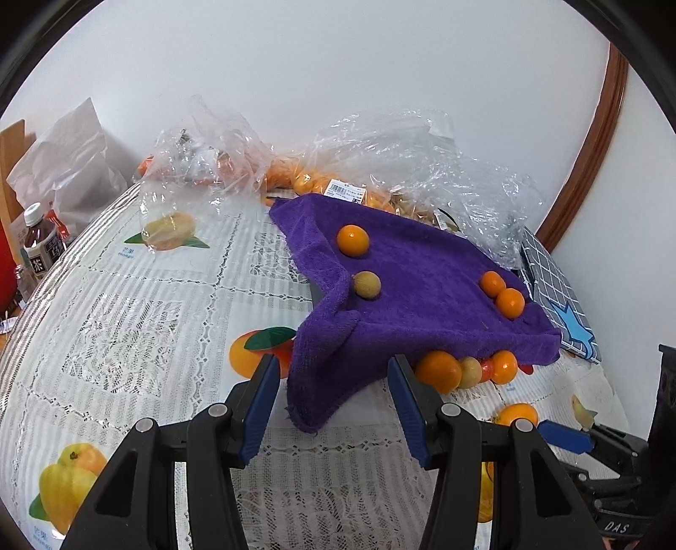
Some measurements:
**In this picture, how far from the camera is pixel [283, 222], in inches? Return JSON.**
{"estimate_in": 11.1}

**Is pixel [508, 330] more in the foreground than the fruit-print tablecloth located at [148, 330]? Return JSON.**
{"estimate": false}

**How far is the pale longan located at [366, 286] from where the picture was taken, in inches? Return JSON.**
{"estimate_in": 8.5}

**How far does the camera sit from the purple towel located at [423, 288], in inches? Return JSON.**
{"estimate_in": 10.9}

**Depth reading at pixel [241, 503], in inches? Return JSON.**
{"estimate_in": 3.5}

